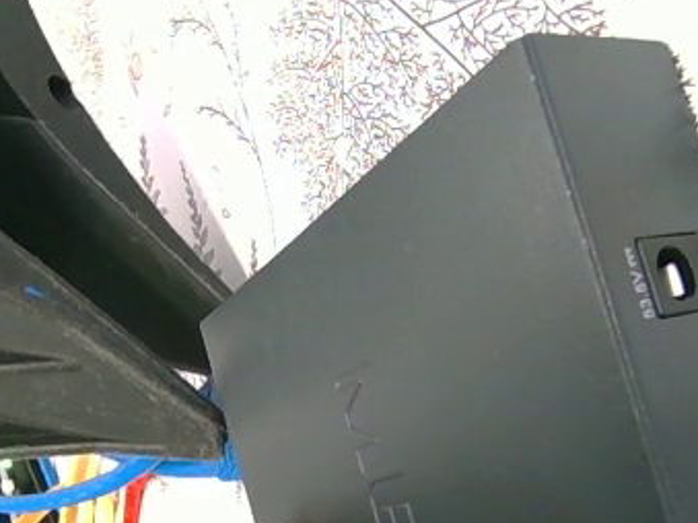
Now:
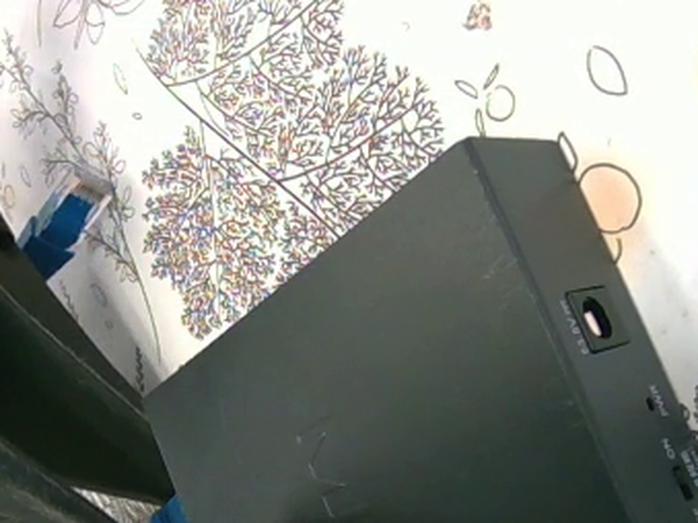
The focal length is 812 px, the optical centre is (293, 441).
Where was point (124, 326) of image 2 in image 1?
[241, 215]
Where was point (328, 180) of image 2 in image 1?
[485, 19]
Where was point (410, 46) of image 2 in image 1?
out of view
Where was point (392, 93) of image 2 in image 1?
out of view
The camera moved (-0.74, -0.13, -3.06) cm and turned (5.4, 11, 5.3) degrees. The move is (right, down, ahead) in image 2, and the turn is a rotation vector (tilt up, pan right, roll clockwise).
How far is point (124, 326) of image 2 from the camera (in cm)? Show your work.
Match in image 1: (241, 215)
Lens distortion: small
With the camera's turn undone = (241, 215) rotated by (-5.4, -11, -5.3) degrees = (66, 303)
Disparity in x = 66 - 124 = -58 px
Pixels from centre = 66 - 293 = -227 px
Depth = (focal length * move right - pixels from centre * move ahead) / disparity = (812 * (-0.74) - (-227) * (-3.06)) / (-58) = (-600.88 - 694.62) / (-58) = -1295.5 / (-58) = 22.3 cm
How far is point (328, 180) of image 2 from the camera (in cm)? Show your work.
Match in image 1: (485, 19)
Lens distortion: small
With the camera's turn undone = (485, 19) rotated by (-5.4, -11, -5.3) degrees = (288, 112)
Disparity in y = 112 - 180 = -68 px
Pixels from centre = 112 - 441 = -329 px
Depth = (focal length * move down - pixels from centre * move ahead) / disparity = (812 * (-0.13) - (-329) * (-3.06)) / (-68) = (-105.56 - 1006.74) / (-68) = -1112.3 / (-68) = 16.4 cm
